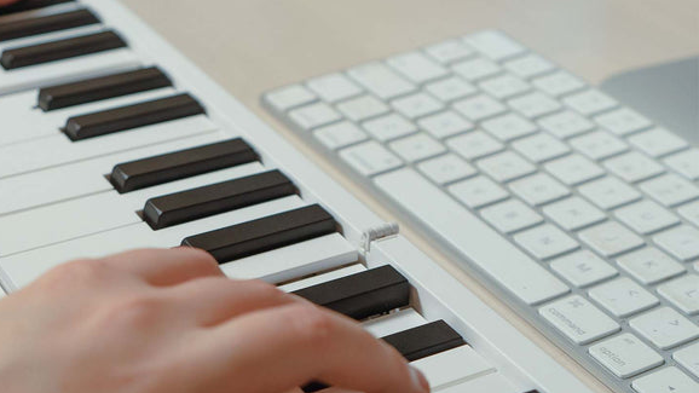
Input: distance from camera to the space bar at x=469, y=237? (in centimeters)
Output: Approximately 66.0 cm.
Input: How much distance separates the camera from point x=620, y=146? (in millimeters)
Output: About 707 mm from the camera.
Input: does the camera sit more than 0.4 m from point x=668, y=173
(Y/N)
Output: Y
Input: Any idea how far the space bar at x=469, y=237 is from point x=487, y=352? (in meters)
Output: Approximately 0.079 m.
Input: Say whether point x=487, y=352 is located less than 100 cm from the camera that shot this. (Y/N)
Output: Y
